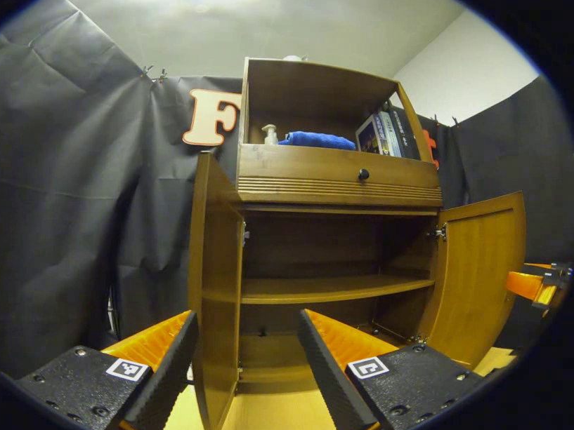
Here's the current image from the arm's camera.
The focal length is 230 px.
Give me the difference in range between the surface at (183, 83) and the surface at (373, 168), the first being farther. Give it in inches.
12.0 inches.
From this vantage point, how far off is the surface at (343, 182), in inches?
19.2 inches.
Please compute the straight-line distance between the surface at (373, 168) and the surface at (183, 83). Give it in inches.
36.5 inches.
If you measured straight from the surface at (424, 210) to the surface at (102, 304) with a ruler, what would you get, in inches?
38.3 inches.
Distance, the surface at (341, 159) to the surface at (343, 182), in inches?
2.5 inches.
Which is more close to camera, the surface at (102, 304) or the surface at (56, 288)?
The surface at (56, 288).
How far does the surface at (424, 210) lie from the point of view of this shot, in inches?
20.9 inches.
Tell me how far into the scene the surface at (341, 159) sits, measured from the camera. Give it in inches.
19.8 inches.
